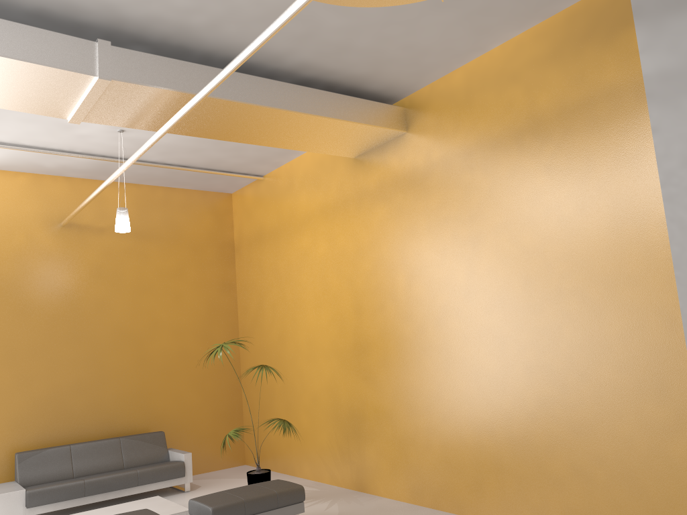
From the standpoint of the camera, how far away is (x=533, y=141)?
5.38 metres

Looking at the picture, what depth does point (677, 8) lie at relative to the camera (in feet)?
15.0

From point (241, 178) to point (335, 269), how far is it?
2.61 metres

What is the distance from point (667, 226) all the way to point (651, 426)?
1.51 meters

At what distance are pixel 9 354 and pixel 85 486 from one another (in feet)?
6.86

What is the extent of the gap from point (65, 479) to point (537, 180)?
6.69m

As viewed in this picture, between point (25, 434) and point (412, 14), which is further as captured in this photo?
point (25, 434)

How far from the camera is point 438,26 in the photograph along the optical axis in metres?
5.29

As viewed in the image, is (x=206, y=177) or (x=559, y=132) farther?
(x=206, y=177)

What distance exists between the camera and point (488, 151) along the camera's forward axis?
579cm

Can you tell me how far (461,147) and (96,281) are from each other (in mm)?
5644

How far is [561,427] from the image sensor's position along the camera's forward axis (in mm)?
5079

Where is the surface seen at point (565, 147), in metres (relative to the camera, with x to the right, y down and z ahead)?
(1.91, -0.95, 5.13)

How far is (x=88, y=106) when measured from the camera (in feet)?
17.0

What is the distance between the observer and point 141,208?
923 centimetres

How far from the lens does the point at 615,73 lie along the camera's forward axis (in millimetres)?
4784

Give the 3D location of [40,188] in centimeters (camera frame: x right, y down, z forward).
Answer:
(-428, -98, 841)

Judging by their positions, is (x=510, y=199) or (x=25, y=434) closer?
(x=510, y=199)

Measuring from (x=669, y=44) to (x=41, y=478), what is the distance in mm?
8137

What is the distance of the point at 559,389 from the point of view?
511 cm

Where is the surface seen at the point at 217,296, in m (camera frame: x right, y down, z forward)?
(-2.06, 0.64, 9.76)

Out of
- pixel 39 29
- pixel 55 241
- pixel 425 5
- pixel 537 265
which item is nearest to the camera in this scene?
pixel 39 29

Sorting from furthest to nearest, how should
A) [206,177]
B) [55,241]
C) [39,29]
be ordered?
1. [206,177]
2. [55,241]
3. [39,29]
